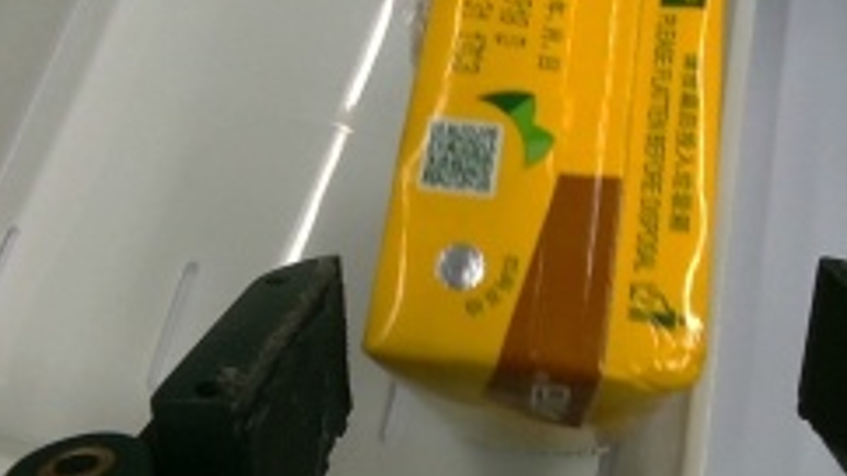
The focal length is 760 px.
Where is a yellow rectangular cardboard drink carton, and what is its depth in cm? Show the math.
Pixel: (540, 292)
Edge pixels: (400, 155), (713, 192)
Span in pixels = √((713 − 400)² + (192 − 155)²) = 315 px
Actual span ≈ 3.9 cm
Distance from the camera = focal length × actual span ÷ span in pixels = 760 × 3.9 ÷ 315 = 9.4 cm
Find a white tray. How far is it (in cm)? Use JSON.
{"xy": [85, 176], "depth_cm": 22.0}
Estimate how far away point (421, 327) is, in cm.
9.0
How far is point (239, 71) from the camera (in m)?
0.23
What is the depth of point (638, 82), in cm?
9.7
